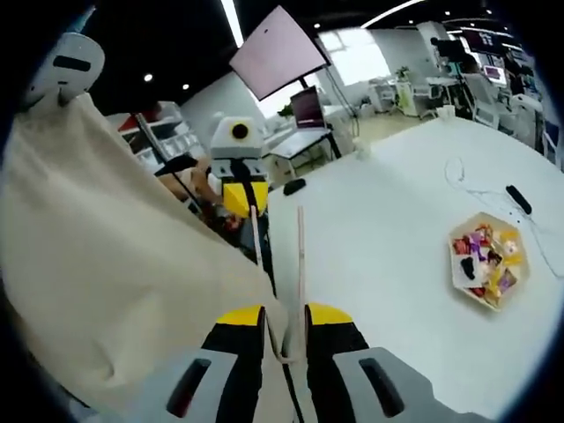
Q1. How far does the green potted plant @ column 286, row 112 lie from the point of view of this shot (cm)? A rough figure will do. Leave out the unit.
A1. 261

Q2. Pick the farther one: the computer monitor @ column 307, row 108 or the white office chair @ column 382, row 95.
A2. white office chair

